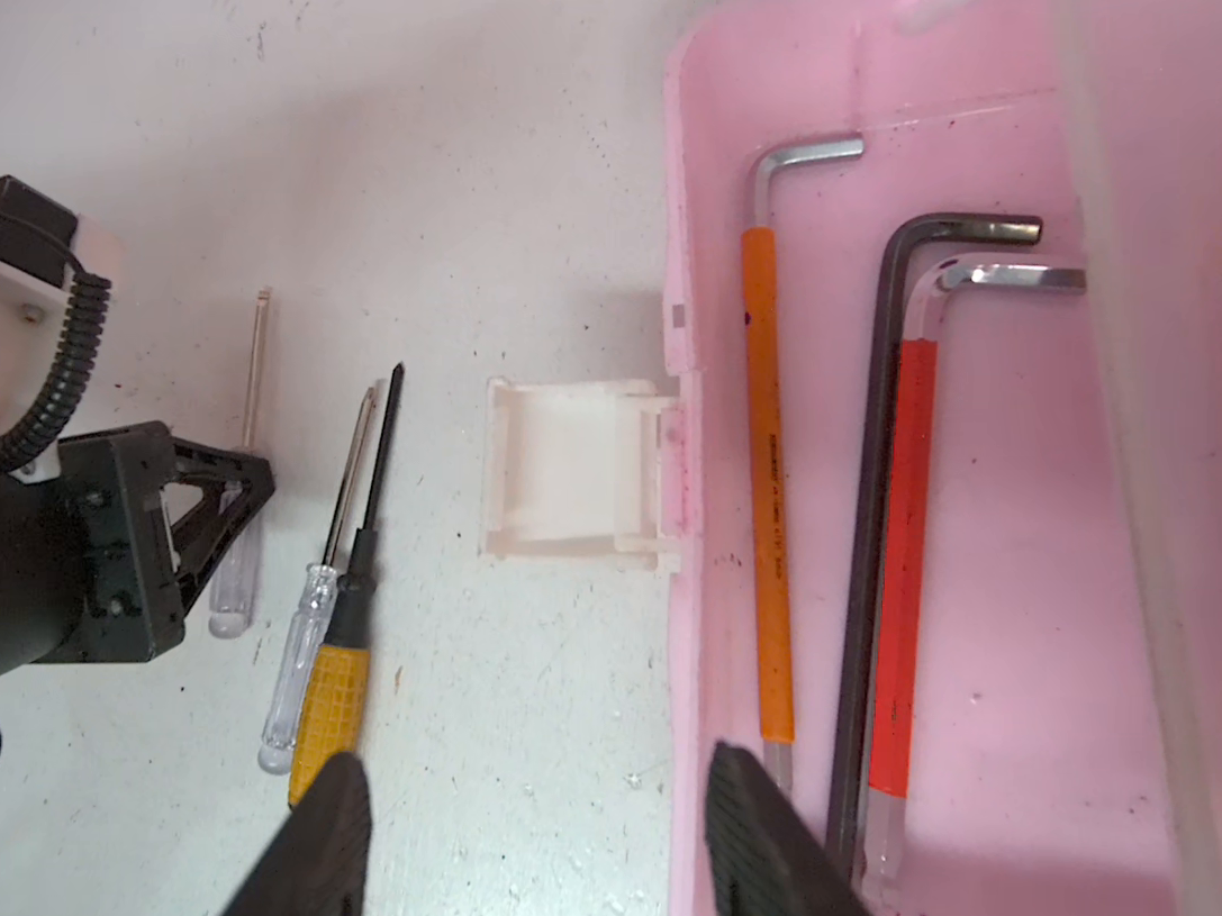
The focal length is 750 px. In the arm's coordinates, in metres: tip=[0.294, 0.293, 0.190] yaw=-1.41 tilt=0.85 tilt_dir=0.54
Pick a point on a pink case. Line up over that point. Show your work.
Pink case: at (1041, 579)
Spot straight below the gripper: (681, 701)
Error right in the picture: about 0.096 m
Error up in the picture: about 0.029 m
Picture right, in the arm's axes = (cos(yaw), sin(yaw)) = (cos(-1.41), sin(-1.41)) = (0.160, -0.987)
Picture up, in the arm's axes = (-sin(yaw), cos(yaw)) = (0.987, 0.160)
Move = error right * picture right + error up * picture up = 0.096 * (0.160, -0.987) + 0.029 * (0.987, 0.160) = (0.044, -0.090) m
New position = tip + move = (0.294, 0.293) + (0.044, -0.090) = (0.338, 0.203) m
Length of the move = sqrt(0.044^2 + (-0.090)^2) = 0.100 m
Lined up already (within 0.02 m)? 0.100 >= 0.02, so no
